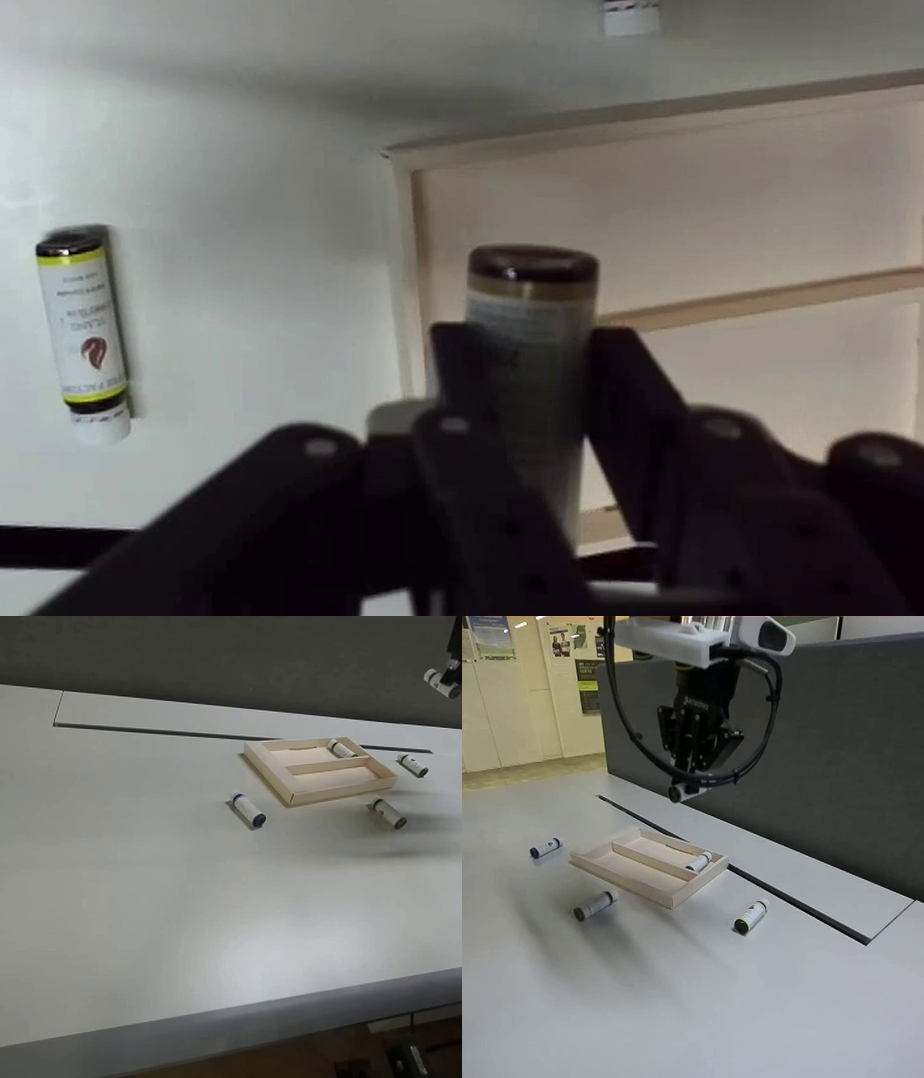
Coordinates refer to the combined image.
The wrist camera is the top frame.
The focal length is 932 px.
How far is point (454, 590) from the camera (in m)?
0.10
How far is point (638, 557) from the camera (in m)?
0.44
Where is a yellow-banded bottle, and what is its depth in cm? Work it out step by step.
Position in the image: (83, 329)
Opposite edges: (51, 340), (123, 330)
Span in the image = sqrt((123 - 51)^2 + (340 - 330)^2) = 73 px
True span ≈ 2.6 cm
Depth = focal length * true span / span in the image = 932 * 2.6 / 73 = 33.2 cm
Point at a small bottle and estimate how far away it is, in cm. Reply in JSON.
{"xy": [529, 406], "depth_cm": 16.2}
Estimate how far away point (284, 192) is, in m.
0.36
